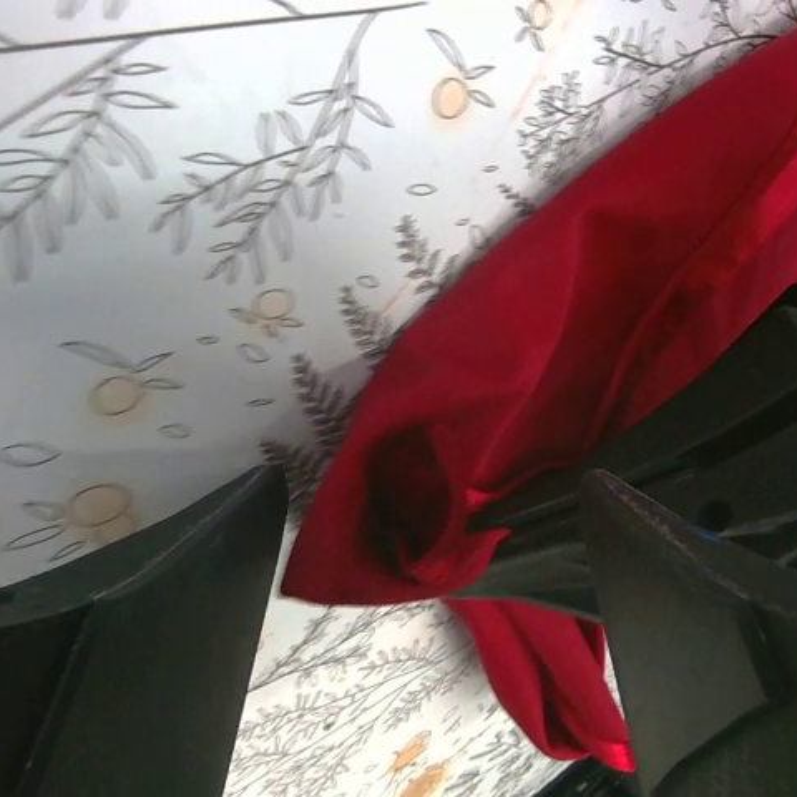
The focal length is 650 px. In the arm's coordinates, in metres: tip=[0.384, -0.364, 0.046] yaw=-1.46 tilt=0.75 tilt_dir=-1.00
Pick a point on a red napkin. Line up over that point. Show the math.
Red napkin: pixel (756, 190)
Where the gripper would land: (399, 459)
Error right in the image ≈ 0.124 m
Error up in the image ≈ 0.047 m
Image right, in the arm's axes = (cos(yaw), sin(yaw)) = (cos(-1.46), sin(-1.46)) = (0.111, -0.994)
Image up, in the arm's axes = (-sin(yaw), cos(yaw)) = (0.994, 0.111)
Move = error right × image right + error up × image up = 0.124 × (0.111, -0.994) + 0.047 × (0.994, 0.111) = (0.060, -0.118) m
New position = tip + move = (0.384, -0.364) + (0.060, -0.118) = (0.444, -0.482) m
Length of the move = √(0.060² + (-0.118)²) = 0.132 m
Lined up before the move (within 0.02 m)? 0.132 ≥ 0.02, so no
